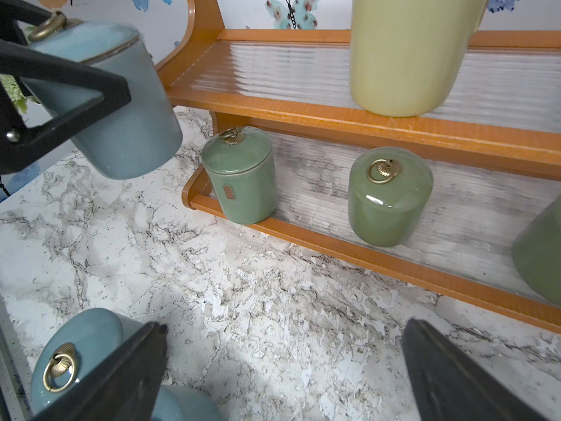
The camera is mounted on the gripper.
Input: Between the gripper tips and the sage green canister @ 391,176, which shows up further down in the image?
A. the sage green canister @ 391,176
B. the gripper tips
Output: B
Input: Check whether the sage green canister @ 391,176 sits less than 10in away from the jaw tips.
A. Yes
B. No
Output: A
